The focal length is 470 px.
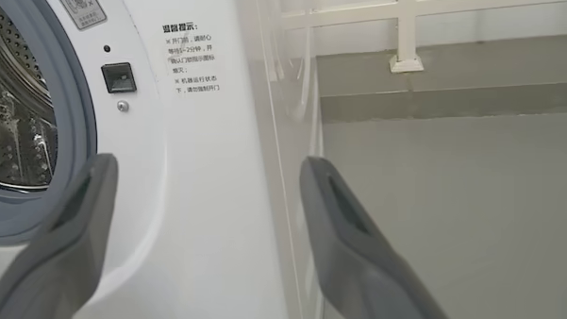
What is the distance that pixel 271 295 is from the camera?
0.374 metres

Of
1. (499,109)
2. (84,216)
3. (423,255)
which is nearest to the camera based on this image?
(84,216)

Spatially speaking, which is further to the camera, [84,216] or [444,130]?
[444,130]

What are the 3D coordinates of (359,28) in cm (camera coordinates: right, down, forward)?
(17.4, -30.2, 109.6)

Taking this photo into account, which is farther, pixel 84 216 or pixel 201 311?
pixel 201 311

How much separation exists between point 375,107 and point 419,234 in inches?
12.96

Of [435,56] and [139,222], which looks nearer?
[139,222]

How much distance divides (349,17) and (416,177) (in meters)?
0.361

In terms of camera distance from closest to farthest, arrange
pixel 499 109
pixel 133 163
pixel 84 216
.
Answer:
1. pixel 84 216
2. pixel 133 163
3. pixel 499 109

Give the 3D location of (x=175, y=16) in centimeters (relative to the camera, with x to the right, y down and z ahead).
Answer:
(-6.1, -8.1, 25.2)

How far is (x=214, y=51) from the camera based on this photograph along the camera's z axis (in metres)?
0.263

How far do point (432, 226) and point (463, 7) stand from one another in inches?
18.78

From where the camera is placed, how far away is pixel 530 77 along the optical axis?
1.028m

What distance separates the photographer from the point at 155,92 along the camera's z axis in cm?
30.1

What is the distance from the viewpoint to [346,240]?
8.5 cm

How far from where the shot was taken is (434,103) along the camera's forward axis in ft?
3.395

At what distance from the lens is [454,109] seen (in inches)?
41.07

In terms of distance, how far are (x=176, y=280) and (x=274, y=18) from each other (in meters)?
0.220

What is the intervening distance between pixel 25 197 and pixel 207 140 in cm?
26.3

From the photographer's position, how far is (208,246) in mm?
354

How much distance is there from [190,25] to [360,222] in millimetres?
197

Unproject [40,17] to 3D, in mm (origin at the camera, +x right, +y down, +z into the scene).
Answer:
(-162, -93, 279)

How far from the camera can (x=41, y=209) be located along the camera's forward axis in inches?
14.88
